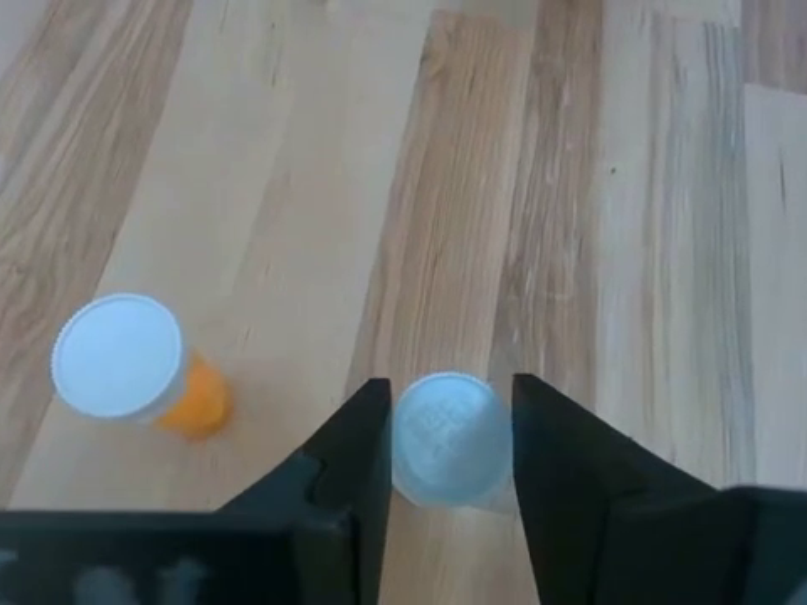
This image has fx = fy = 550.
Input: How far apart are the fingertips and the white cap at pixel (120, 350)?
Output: 62 millimeters
